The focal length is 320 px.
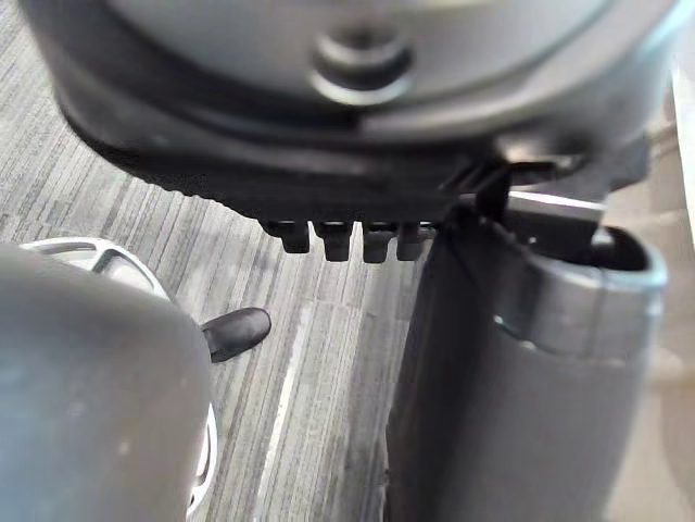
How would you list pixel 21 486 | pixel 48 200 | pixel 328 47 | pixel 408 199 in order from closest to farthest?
pixel 328 47 < pixel 408 199 < pixel 21 486 < pixel 48 200

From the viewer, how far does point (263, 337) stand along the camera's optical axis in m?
0.57

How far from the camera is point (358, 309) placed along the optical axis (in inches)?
25.44

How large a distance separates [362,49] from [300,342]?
59.0 cm

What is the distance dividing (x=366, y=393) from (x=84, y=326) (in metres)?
0.55

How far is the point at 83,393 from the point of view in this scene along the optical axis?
4.49 inches

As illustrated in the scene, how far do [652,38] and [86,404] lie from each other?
0.550 feet

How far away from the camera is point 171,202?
0.57 meters

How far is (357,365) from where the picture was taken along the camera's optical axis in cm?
62.6

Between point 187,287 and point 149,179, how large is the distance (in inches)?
21.87

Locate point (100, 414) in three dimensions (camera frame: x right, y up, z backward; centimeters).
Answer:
(-9.4, -4.9, -11.7)

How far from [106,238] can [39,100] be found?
270 millimetres

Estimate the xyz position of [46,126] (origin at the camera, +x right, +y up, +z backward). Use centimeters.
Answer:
(-52.3, 25.5, -53.2)

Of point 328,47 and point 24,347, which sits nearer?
point 328,47

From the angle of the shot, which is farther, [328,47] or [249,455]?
[249,455]

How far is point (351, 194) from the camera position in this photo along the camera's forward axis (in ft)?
0.20

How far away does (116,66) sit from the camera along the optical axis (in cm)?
4.3

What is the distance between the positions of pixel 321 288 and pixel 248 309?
0.14 m

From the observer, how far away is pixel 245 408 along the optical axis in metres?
0.56

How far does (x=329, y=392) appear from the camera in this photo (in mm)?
602

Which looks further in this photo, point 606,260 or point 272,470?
point 272,470

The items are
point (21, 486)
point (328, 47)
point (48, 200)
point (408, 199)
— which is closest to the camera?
point (328, 47)

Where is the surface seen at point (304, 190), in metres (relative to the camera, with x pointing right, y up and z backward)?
(-0.011, 0.017, -0.062)
